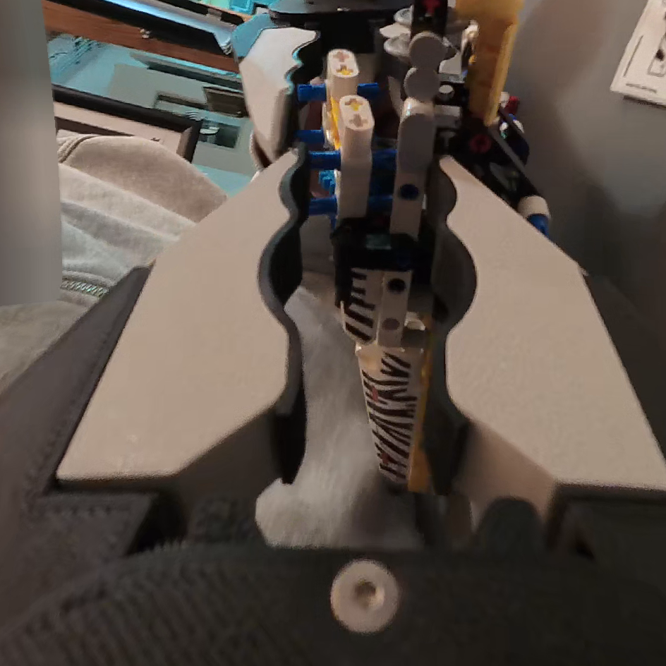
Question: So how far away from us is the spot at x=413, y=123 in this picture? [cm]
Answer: 11.7

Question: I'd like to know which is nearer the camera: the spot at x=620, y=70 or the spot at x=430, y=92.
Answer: spot at x=430, y=92

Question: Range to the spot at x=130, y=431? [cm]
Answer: 7.4

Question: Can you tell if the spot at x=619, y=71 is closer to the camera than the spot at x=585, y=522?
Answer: no

